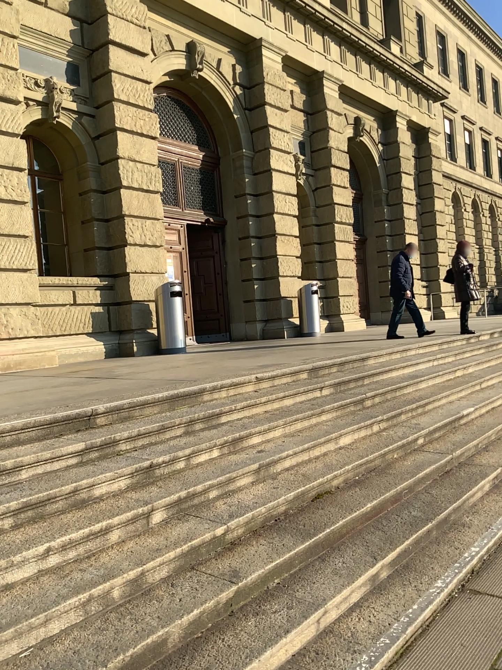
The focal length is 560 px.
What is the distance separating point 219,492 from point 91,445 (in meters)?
0.85

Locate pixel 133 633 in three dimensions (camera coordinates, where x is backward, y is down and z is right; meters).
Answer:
(-2.26, 1.24, -0.47)

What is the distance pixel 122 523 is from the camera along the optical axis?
2.88 metres

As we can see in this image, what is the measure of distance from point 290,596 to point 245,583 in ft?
0.73

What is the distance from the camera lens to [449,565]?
10.3 feet

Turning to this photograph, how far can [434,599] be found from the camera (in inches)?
113

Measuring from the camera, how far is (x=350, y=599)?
111 inches

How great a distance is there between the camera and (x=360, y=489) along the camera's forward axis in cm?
376

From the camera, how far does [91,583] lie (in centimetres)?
246

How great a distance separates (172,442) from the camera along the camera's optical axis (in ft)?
12.5

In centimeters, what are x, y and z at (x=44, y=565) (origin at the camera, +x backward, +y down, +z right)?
(-248, 106, -92)

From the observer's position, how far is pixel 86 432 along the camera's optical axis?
3.63 metres

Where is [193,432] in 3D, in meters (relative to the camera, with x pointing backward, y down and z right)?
(-4.08, 0.76, -0.41)

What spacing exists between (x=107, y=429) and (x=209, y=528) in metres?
1.12

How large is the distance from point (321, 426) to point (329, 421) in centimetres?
16

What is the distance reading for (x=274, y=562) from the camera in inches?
112

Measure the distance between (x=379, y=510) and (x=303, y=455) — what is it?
72cm
